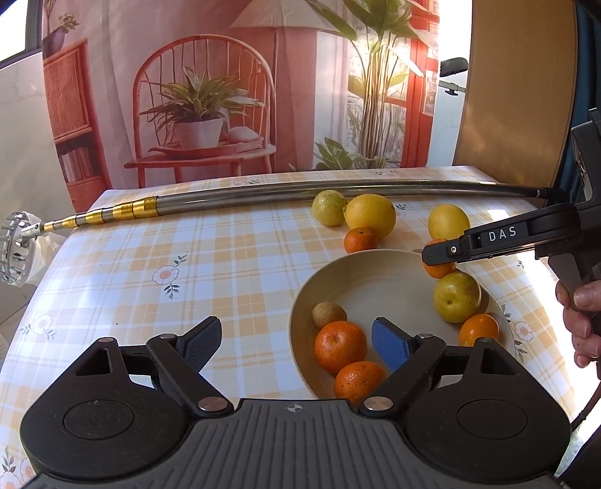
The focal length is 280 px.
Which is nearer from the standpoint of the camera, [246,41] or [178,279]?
[178,279]

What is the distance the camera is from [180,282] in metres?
0.277

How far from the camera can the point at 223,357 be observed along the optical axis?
0.211m

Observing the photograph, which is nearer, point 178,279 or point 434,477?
point 434,477

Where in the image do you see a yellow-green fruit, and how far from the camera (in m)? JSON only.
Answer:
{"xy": [456, 297], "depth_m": 0.209}

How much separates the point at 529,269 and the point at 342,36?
70.3 cm

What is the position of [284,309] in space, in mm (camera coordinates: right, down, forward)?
(-10, 50, 253)

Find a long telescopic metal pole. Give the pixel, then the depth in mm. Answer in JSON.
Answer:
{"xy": [262, 198], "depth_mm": 399}

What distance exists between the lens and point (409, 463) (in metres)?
0.040

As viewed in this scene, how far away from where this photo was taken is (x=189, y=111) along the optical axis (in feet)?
2.190

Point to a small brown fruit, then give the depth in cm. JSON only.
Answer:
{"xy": [329, 314], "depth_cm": 21.3}

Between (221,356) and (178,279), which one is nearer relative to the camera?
(221,356)

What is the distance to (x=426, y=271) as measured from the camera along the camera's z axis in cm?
24.2

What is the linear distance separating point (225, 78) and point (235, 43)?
0.103 m

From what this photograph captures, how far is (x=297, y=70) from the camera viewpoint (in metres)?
0.641

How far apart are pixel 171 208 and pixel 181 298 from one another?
0.578 feet

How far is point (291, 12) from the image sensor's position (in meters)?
0.528

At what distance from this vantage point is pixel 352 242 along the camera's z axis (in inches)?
11.71

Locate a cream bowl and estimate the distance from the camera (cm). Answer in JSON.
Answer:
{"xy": [376, 286], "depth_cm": 26.8}

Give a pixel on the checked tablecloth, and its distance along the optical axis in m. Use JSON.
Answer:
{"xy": [150, 263], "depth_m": 0.300}

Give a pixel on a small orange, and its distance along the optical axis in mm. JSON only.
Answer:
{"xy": [479, 329], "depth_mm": 185}

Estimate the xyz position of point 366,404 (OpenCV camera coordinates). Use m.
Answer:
(0.018, 0.037, 0.061)

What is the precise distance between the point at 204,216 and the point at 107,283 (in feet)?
0.554
